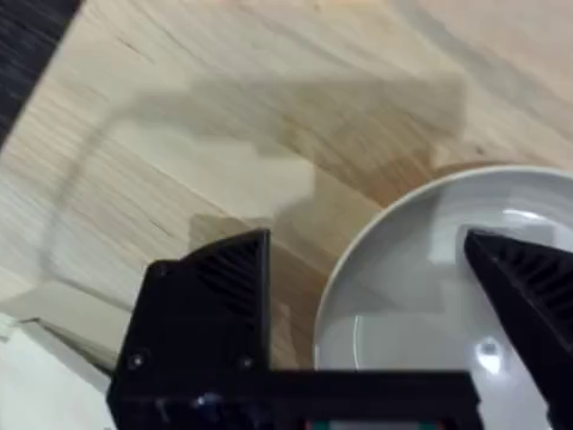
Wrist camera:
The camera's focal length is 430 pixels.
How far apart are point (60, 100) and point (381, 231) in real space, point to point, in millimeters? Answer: 178
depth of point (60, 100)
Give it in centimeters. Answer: 22.4
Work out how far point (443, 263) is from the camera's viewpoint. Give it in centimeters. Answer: 22.2
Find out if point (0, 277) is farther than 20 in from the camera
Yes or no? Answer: No
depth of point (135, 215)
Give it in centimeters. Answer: 22.6
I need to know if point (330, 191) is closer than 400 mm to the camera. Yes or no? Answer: Yes
